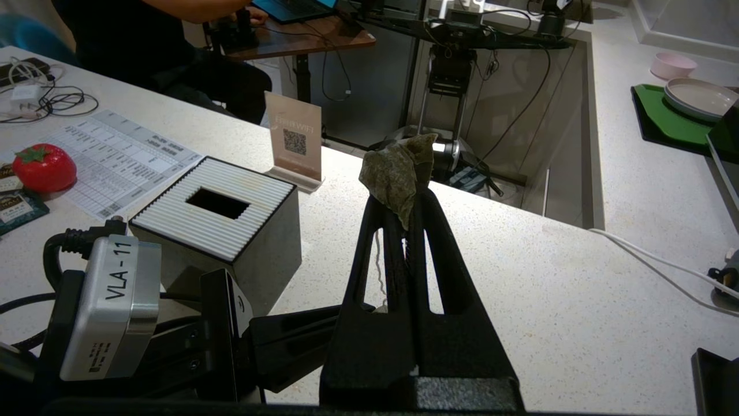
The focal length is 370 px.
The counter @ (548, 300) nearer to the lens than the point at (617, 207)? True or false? true
